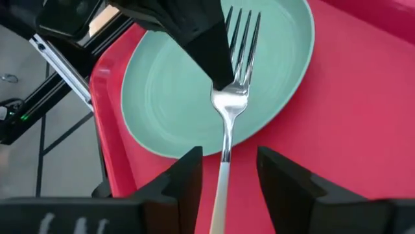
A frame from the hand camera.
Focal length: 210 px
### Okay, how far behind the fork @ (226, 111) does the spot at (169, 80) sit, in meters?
0.16

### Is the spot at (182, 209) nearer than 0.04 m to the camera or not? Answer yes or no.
No.

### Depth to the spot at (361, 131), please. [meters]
0.17

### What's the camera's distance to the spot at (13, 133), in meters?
0.45

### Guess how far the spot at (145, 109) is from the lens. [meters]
0.28

